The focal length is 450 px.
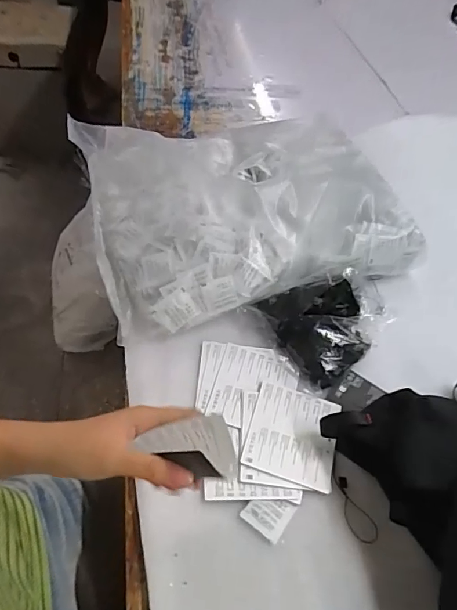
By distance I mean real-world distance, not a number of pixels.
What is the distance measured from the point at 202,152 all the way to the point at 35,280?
106.7cm

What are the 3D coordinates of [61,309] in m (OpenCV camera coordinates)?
(-0.491, 0.012, 1.289)

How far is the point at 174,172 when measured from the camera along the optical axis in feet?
2.001

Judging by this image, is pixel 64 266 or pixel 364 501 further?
pixel 64 266

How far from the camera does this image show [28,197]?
1.732m

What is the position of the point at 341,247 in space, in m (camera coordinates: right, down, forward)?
(0.147, -0.075, 0.589)

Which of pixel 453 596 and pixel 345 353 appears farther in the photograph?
pixel 345 353

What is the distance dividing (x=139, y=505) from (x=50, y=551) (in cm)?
10.6

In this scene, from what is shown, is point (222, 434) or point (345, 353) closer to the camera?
point (222, 434)

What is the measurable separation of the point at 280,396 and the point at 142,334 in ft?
0.567

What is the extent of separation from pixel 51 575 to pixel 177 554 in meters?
0.126

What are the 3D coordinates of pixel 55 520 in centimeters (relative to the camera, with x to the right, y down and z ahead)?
(-17.5, 21.8, 44.6)

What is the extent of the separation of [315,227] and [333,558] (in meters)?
0.370

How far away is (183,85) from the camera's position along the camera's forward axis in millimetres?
955

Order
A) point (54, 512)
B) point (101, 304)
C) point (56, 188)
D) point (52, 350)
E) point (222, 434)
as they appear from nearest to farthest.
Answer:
point (222, 434)
point (54, 512)
point (101, 304)
point (52, 350)
point (56, 188)

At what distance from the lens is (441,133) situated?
0.837 metres

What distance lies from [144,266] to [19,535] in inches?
12.08

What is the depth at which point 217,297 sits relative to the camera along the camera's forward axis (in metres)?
0.522

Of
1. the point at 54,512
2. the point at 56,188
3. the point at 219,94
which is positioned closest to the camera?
the point at 54,512

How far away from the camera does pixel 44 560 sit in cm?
41.3

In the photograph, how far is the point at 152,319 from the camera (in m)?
0.514

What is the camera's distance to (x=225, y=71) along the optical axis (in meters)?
1.026

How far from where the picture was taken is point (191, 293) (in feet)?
1.693
